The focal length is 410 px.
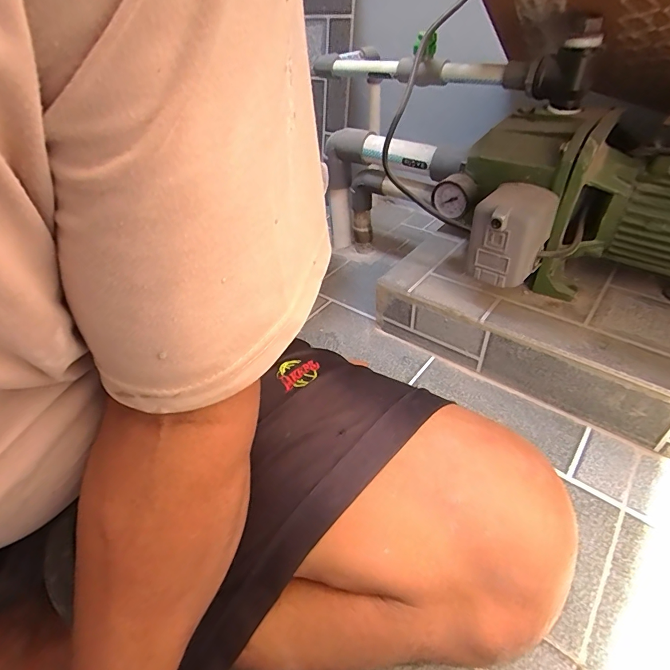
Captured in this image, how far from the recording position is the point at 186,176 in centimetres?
12.8

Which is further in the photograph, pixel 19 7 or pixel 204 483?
pixel 204 483

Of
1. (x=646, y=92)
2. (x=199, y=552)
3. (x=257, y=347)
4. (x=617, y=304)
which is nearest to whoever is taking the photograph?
(x=257, y=347)

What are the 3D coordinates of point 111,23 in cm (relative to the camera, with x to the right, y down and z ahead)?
(-5.4, -7.4, 9.9)

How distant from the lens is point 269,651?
0.252 meters

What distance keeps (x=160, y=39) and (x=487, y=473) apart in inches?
9.89

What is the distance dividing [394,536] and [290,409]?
4.16 inches

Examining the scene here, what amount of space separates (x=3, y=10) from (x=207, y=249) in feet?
0.248

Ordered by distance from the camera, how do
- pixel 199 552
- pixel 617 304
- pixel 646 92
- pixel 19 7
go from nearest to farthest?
pixel 19 7 < pixel 199 552 < pixel 617 304 < pixel 646 92

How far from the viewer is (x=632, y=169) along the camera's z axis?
441 millimetres

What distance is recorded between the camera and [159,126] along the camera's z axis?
11.6 cm

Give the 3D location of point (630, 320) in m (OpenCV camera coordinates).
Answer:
(0.345, -0.017, 0.482)

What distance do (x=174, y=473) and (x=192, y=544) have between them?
0.143ft

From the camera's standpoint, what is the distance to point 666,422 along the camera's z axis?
42.1 cm

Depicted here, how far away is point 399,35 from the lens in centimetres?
68.8

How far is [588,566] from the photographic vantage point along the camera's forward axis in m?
0.370

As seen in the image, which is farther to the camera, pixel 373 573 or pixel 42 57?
pixel 373 573

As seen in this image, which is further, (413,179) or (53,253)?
(413,179)

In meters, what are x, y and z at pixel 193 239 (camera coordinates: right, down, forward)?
(-0.049, -0.033, 0.142)

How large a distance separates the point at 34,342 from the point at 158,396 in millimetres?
53

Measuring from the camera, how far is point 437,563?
0.231 m

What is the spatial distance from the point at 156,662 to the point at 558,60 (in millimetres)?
636

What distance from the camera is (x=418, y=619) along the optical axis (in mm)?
236
